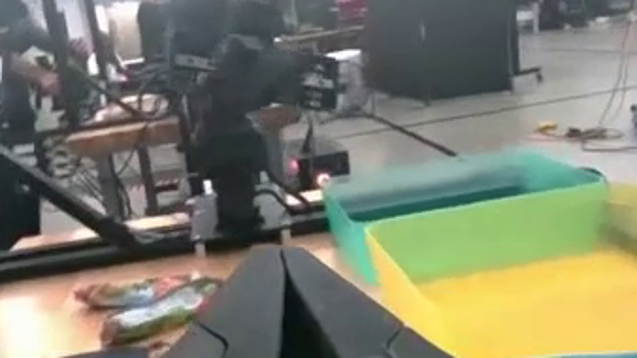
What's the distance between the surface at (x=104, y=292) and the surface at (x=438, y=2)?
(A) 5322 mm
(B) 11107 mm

A

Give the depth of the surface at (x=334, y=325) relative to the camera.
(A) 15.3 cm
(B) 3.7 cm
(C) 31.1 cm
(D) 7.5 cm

D

